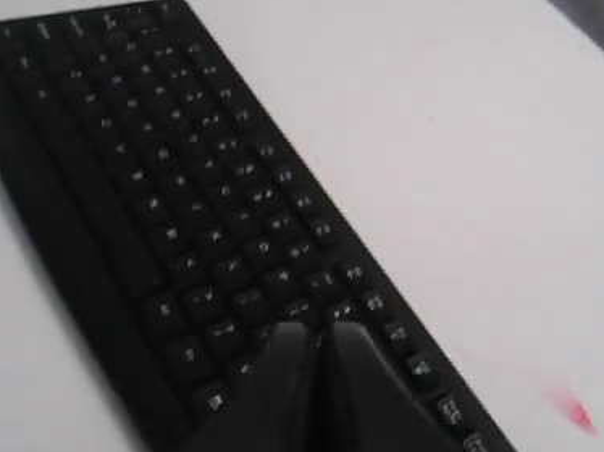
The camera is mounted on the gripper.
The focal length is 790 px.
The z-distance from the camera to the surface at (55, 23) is 45.2 centimetres.
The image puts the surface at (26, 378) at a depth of 33.9 centimetres.
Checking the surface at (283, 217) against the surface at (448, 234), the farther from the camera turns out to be the surface at (448, 234).
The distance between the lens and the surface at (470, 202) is 49.6 centimetres.
